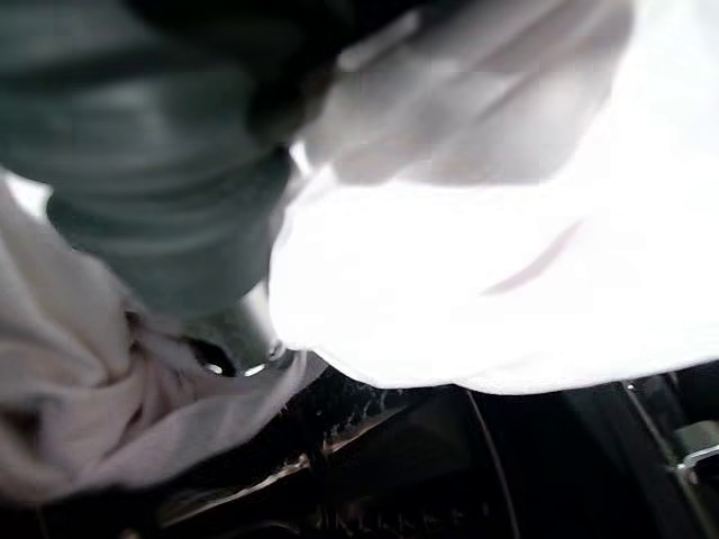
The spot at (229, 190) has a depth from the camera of 7 centimeters.
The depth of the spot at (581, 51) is 8 centimeters.
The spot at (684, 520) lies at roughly 15 centimeters from the camera.
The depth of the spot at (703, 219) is 8 centimeters.
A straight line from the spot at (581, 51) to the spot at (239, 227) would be 9 centimeters long.
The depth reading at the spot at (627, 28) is 8 centimeters.
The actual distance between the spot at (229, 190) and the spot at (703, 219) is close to 11 centimeters.
